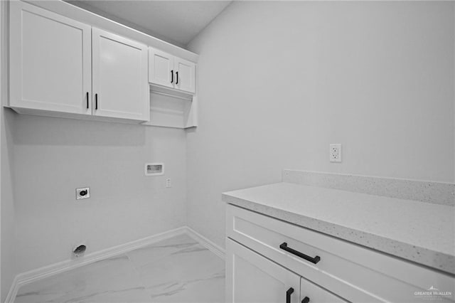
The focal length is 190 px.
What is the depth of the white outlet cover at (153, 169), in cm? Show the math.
Edges: (144, 169), (164, 168)
Actual size ≈ 25.0 cm
Apparent size = √((164 − 144)² + (169 − 168)²) = 20 px
Distance = focal length × actual size ÷ apparent size = 190 × 25.0 ÷ 20 = 237.5 cm
